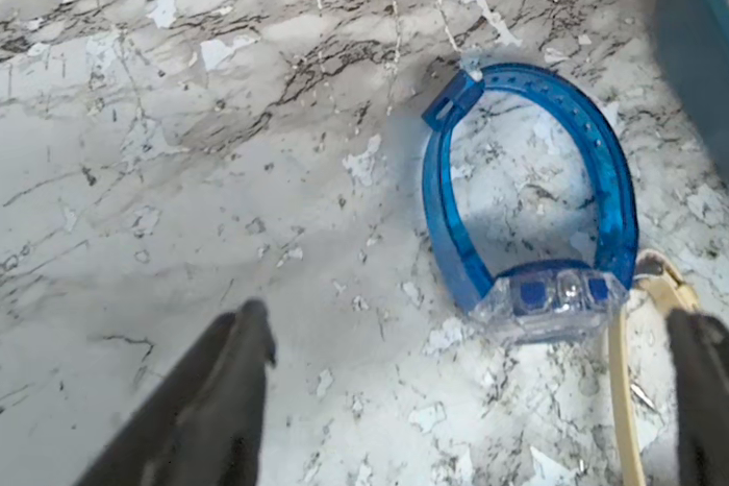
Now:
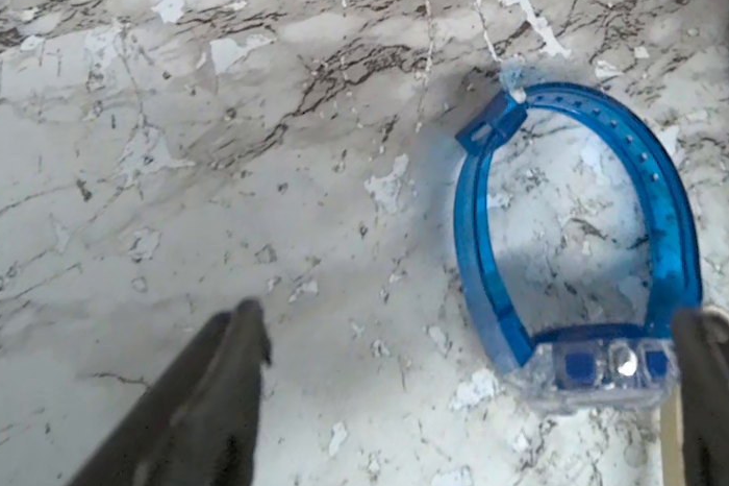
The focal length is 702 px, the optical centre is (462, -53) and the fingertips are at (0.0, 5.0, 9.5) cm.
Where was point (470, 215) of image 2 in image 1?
[436, 184]
